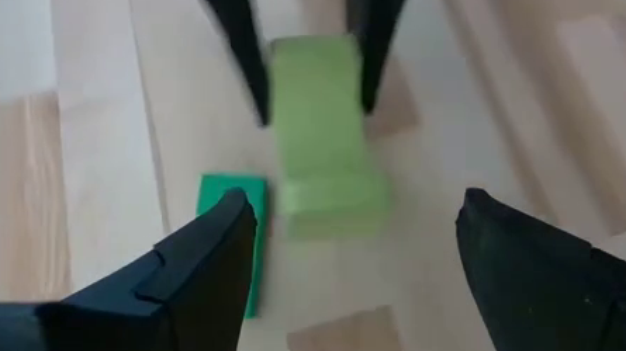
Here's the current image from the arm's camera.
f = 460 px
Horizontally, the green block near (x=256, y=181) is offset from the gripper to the left.
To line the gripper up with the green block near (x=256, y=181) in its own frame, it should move 1.4 in left and 1.4 in down.
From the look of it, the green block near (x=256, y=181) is 8.2 in from the camera.
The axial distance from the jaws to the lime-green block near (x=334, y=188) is 1.5 in.
